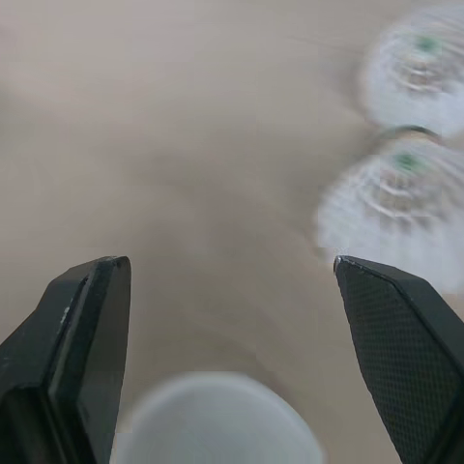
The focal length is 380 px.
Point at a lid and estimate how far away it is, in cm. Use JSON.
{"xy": [218, 420], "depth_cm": 11.0}
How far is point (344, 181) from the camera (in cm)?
16.7
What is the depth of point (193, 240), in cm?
15.5
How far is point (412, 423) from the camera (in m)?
0.067
